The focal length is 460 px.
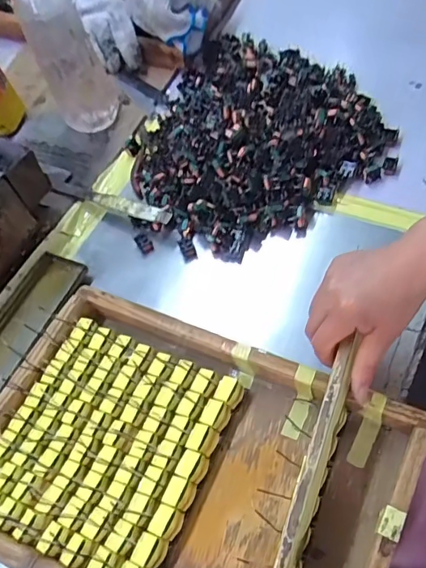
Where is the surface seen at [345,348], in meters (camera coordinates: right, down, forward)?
(0.107, 0.054, 0.356)

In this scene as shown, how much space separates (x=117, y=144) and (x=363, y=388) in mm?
458

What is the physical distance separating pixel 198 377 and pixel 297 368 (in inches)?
3.52

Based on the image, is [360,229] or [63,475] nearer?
[63,475]

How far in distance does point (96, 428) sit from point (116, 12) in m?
0.545

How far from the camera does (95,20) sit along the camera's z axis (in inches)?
28.08

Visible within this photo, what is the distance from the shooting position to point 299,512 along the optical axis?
0.972 ft

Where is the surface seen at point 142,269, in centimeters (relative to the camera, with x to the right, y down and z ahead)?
(-7.2, -0.9, 54.0)

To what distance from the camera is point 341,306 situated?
1.098ft

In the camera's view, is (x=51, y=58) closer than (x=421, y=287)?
No

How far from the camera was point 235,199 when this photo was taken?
52.7cm

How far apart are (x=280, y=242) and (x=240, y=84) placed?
0.669 feet

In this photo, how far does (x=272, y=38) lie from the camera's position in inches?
56.20

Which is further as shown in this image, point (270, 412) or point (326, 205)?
point (326, 205)

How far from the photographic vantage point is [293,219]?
51.6cm

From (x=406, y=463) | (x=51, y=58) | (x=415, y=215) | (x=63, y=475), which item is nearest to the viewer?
(x=406, y=463)

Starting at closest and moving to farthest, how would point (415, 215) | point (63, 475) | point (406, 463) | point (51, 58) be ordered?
point (406, 463) < point (63, 475) < point (415, 215) < point (51, 58)

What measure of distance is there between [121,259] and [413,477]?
1.248ft

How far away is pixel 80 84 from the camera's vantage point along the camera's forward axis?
24.47 inches

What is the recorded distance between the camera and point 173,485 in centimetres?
36.4

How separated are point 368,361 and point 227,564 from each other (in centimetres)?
19.6

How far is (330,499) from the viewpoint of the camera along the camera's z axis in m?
0.343

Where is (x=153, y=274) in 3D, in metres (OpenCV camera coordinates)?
(-0.060, -0.004, 0.536)
